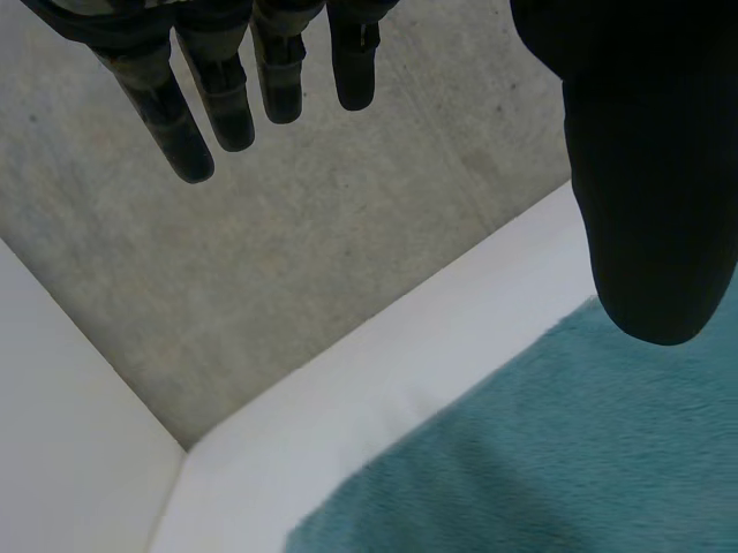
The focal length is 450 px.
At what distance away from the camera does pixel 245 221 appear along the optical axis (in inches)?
24.76

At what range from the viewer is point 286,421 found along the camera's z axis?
55.1 cm

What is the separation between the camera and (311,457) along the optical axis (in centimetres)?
44.9

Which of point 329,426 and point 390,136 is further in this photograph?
point 390,136

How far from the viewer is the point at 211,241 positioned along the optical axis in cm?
62.5

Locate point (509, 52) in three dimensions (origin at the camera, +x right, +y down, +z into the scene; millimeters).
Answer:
(204, -335, 659)

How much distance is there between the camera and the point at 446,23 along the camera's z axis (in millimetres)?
637

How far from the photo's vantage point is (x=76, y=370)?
1.792 feet

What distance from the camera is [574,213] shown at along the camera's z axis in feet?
1.920

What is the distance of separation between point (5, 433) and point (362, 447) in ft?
1.067

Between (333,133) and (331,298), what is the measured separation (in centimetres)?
23.6

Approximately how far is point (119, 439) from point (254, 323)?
21.9 cm

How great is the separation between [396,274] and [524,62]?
0.367 metres

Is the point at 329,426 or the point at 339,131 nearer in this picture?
the point at 329,426

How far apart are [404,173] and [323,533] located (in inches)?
18.80

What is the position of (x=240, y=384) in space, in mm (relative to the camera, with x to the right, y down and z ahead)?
(-191, 153, 666)

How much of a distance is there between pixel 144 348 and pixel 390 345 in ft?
1.145

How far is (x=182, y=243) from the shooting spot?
619 mm

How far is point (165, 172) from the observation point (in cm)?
60.0

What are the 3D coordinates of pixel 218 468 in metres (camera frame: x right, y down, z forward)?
(-0.184, 0.228, 0.546)
